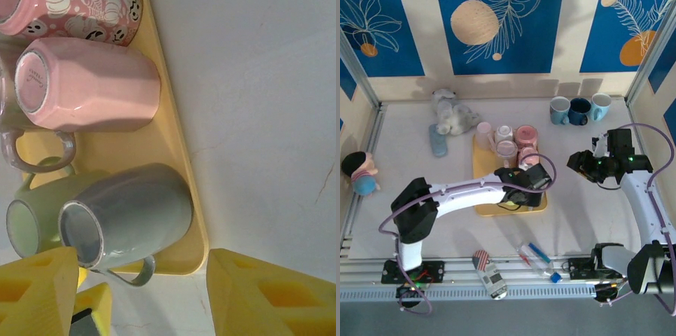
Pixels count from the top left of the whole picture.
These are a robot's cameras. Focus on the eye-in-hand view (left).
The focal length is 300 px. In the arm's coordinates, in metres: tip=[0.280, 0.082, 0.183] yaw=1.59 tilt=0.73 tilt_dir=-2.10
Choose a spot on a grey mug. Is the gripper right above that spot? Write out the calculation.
Grey mug: pixel (133, 208)
Going straight down, the gripper lands at: (276, 179)
Error right in the picture ≈ -0.084 m
Error up in the picture ≈ -0.022 m
Picture right, in the arm's axes = (cos(yaw), sin(yaw)) = (cos(1.59), sin(1.59)) = (-0.019, 1.000)
Picture up, in the arm's axes = (-sin(yaw), cos(yaw)) = (-1.000, -0.019)
Move = error right * picture right + error up * picture up = -0.084 * (-0.019, 1.000) + (-0.022) * (-1.000, -0.019) = (0.024, -0.084) m
Goal = tip + move = (0.280, 0.082) + (0.024, -0.084) = (0.304, -0.002) m
Length of the move = sqrt(0.024^2 + (-0.084)^2) = 0.087 m
Lined up (within 0.02 m)? 0.087 >= 0.02, so no
